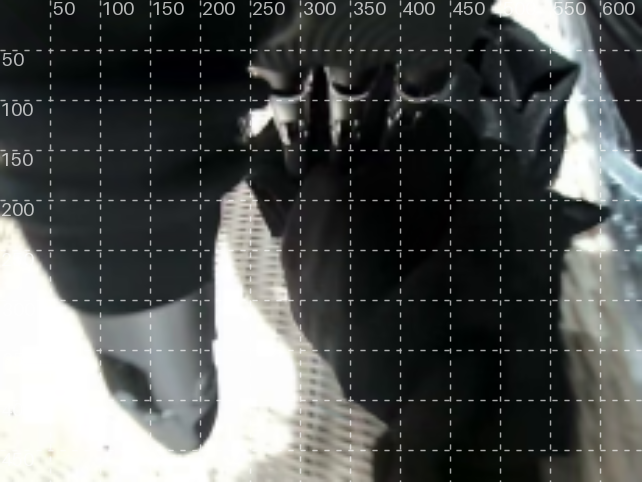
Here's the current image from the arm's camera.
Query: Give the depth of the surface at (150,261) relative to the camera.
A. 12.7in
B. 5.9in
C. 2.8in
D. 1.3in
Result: C. 2.8in
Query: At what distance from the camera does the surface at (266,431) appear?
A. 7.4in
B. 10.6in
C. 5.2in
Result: A. 7.4in
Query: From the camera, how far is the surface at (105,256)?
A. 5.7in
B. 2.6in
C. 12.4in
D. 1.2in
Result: B. 2.6in
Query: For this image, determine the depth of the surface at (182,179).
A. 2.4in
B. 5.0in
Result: A. 2.4in
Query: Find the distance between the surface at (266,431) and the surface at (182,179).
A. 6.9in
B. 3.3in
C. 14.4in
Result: A. 6.9in
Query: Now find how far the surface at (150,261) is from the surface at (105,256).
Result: 0.3in
